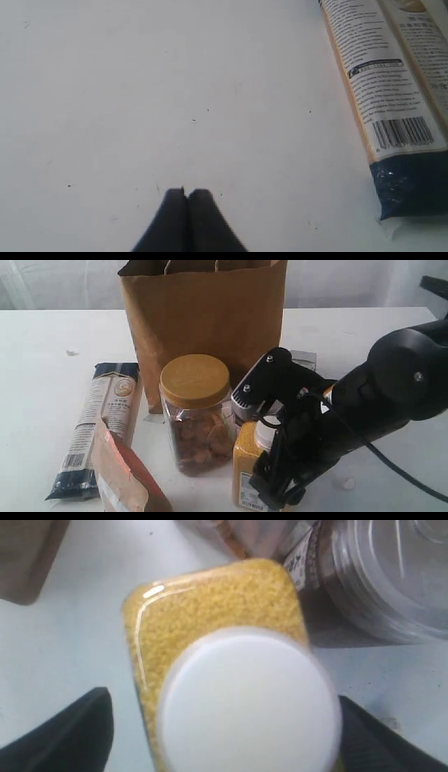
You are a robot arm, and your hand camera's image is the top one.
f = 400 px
gap between jaw tips and the pasta packet at (389, 69)? (in m) Leave out the unit. -> 0.265
